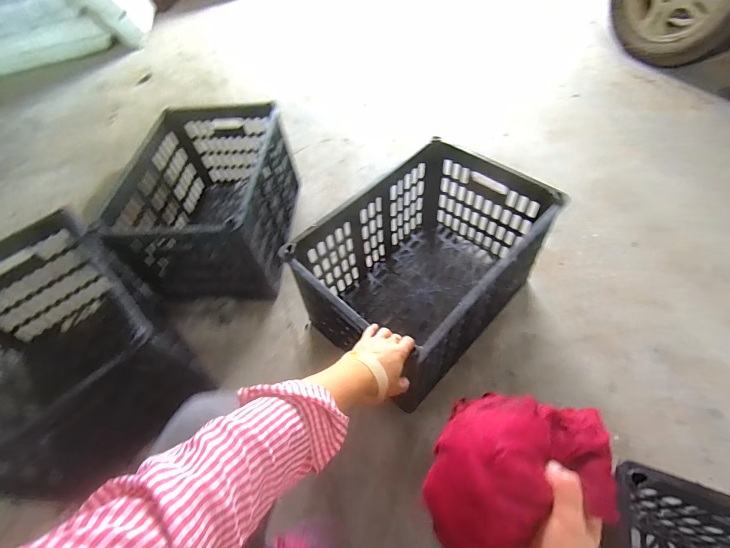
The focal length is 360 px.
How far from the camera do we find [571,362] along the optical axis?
0.801m

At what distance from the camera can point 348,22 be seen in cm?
205.2

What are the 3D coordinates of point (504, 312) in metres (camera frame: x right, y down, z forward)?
(0.347, 0.095, 0.893)

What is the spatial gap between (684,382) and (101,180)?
1.951 m

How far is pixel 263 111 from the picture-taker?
3.482 ft

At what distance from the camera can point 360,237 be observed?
0.867 meters

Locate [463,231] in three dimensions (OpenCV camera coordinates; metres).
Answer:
(0.274, -0.117, 0.994)

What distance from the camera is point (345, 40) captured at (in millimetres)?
1918

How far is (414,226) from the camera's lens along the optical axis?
102.3 cm

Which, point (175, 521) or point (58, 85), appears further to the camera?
point (58, 85)

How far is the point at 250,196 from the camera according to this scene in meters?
0.810

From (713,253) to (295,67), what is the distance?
1822 millimetres

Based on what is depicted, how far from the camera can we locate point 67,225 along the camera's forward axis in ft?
2.821

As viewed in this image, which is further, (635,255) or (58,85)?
(58,85)

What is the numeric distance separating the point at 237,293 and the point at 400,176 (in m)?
0.522

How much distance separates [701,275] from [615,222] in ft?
0.778

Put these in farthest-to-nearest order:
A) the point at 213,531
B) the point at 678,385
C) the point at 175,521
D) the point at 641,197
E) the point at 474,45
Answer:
the point at 474,45
the point at 641,197
the point at 678,385
the point at 213,531
the point at 175,521

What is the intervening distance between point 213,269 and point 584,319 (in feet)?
2.931

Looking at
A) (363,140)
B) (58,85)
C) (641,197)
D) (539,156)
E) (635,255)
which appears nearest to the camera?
(635,255)

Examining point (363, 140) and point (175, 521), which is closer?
point (175, 521)

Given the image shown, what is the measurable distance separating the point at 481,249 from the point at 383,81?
1.053 m

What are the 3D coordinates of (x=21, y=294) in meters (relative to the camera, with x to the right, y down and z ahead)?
(-0.841, 0.050, 0.880)

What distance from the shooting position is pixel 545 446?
1.019ft
